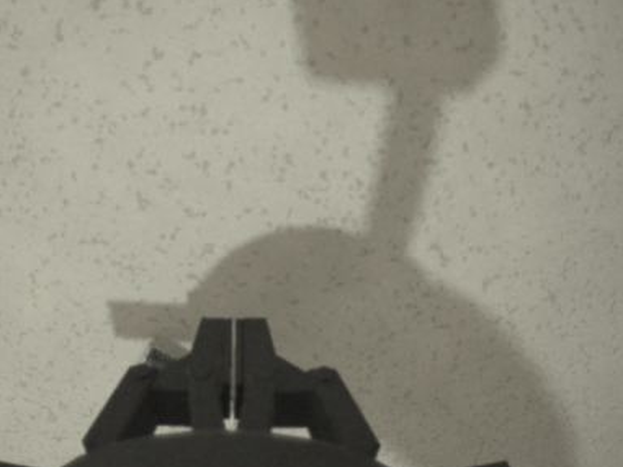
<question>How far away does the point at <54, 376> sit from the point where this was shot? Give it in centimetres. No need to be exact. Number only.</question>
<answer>16</answer>
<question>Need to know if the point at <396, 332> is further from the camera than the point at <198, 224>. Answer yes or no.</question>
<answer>Yes</answer>
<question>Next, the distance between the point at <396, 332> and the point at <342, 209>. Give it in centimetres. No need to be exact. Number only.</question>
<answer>5</answer>
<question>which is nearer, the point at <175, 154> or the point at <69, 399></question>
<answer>point at <175, 154></answer>
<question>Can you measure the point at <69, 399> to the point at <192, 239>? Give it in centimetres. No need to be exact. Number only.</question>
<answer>10</answer>
